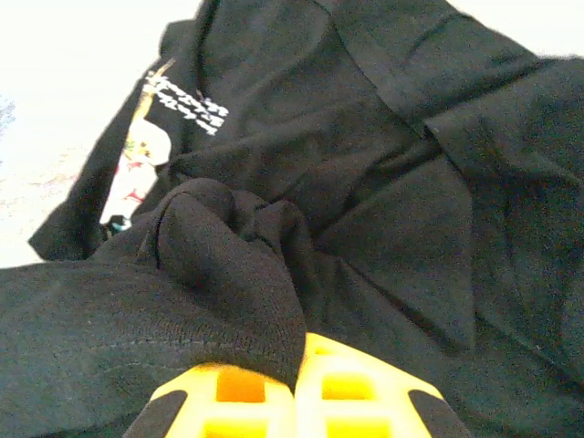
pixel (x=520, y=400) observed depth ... 7.0 in
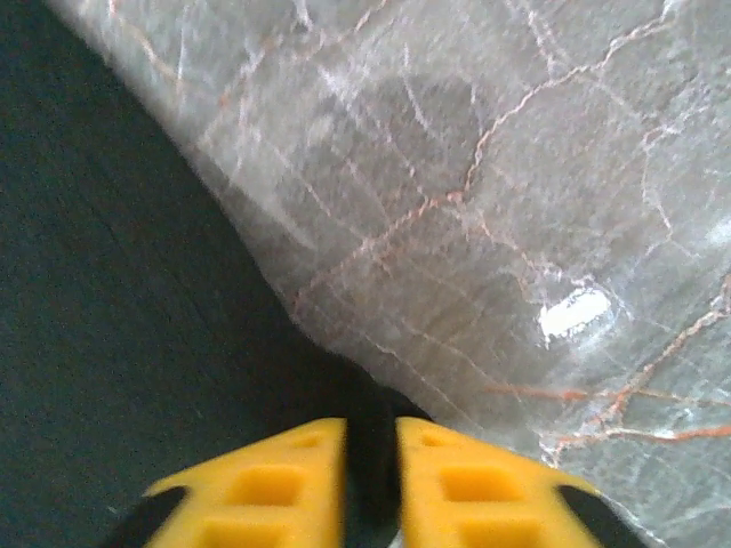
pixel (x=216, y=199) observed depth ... 3.5 in
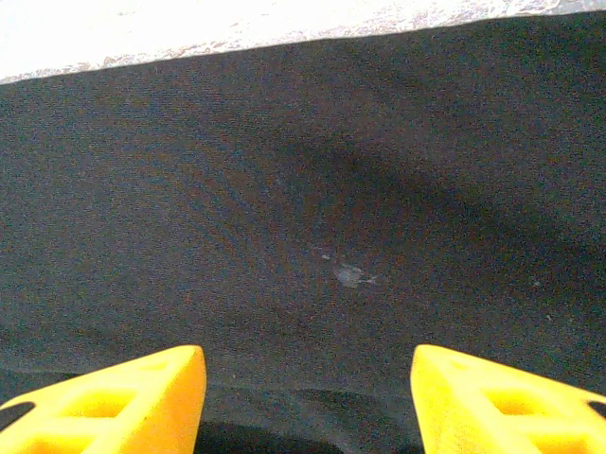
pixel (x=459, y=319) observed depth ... 4.8 in
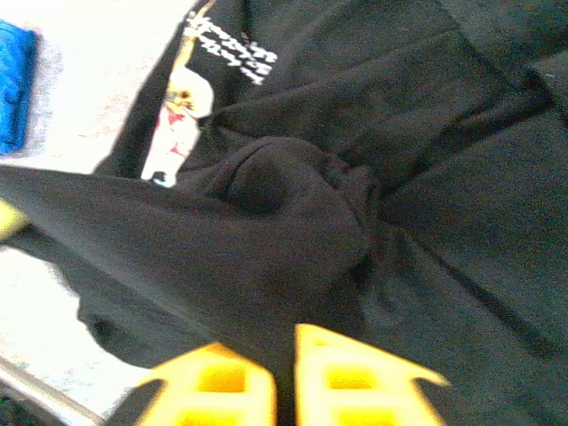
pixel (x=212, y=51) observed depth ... 9.4 in
